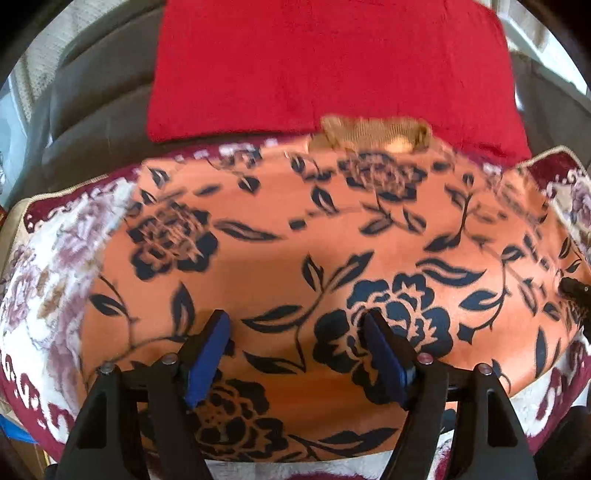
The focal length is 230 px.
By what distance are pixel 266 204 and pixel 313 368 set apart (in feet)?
0.362

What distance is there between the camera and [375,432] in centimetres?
7.1

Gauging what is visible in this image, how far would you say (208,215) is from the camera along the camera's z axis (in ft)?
0.494

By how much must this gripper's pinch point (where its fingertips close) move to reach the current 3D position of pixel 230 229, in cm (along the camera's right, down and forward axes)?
(-4.1, -5.0, 1.1)

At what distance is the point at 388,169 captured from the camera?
16.9 centimetres

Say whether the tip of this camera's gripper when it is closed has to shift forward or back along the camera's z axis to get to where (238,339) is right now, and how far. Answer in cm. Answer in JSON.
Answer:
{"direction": "back", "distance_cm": 3.1}

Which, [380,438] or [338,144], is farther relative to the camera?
[338,144]

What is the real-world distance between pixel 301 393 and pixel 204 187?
162mm

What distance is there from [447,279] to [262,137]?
0.315 meters

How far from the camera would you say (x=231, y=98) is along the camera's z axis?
280 mm

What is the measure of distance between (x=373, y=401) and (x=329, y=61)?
41.3 centimetres

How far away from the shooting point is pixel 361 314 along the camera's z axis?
0.102 m

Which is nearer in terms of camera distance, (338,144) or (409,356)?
(409,356)

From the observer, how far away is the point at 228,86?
0.270m

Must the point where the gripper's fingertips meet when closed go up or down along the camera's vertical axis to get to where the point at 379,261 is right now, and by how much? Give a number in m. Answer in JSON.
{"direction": "up", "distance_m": 0.030}

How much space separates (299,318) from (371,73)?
38.5 cm

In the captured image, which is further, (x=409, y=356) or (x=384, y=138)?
(x=384, y=138)

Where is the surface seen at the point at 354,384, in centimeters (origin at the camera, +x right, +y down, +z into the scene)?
(2.7, 5.8, 8.6)

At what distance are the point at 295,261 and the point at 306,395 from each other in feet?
0.228

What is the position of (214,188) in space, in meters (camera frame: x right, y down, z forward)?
(-0.065, -0.051, 0.170)

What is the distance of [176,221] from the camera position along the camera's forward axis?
14.7 centimetres

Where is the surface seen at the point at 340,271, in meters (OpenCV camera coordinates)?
(0.024, 0.010, 0.117)

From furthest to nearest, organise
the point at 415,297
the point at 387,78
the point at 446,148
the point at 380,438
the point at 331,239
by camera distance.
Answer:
the point at 387,78 > the point at 446,148 > the point at 331,239 > the point at 415,297 > the point at 380,438

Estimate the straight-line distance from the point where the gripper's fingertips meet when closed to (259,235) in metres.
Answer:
0.050

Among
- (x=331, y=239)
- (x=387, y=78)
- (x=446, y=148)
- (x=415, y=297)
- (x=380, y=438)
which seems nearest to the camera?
(x=380, y=438)

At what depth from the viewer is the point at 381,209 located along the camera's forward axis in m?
0.142

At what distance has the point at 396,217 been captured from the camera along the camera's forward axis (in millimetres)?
135
